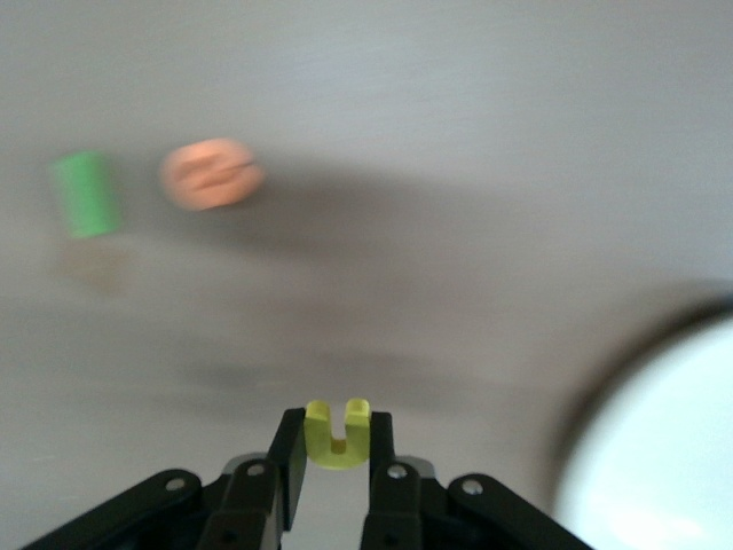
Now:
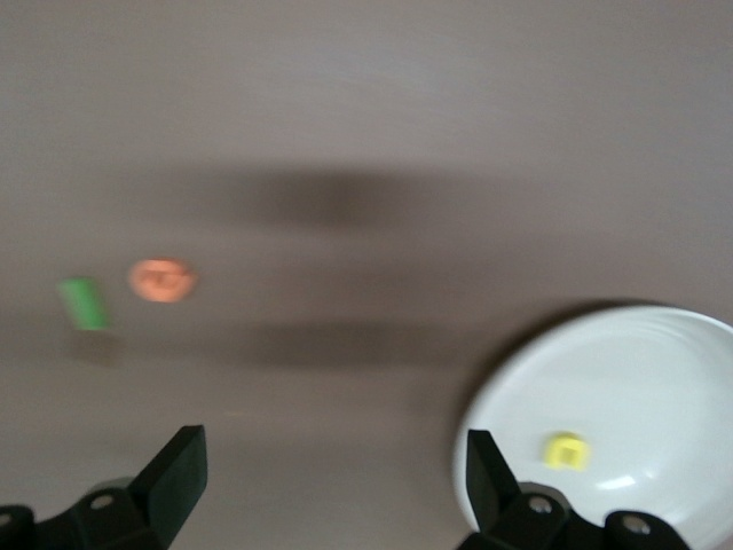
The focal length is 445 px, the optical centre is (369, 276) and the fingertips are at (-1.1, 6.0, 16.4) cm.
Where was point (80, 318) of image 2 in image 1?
[76, 218]
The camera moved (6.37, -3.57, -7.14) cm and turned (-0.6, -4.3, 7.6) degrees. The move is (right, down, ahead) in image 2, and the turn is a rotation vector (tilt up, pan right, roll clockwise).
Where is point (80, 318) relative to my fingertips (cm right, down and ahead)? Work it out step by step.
In image 1: (76, 218)
Lens distortion: small
With the camera's turn undone = (76, 218) rotated by (0.6, 4.3, -7.6) degrees = (116, 251)
Disparity in y = 251 − 318 = -67 px
Pixels from centre = 251 − 276 = -25 px
Depth = (focal length × move down − pixels from centre × move ahead) ÷ disparity = (445 × (-3.57) − (-25) × (-7.14)) ÷ (-67) = (-1588.65 − 178.5) ÷ (-67) = -1767.15 ÷ (-67) = 26.4 cm
Right of the camera ≈ -17.4 cm
Down from the camera ≈ 2.5 cm
From the fingertips = (right, down, depth) − fingertips = (-17.4, 2.5, 26.4) − (-1.1, 6.0, 16.4) = (-16.3, -3.5, 10.0) cm
Between the fingers? no
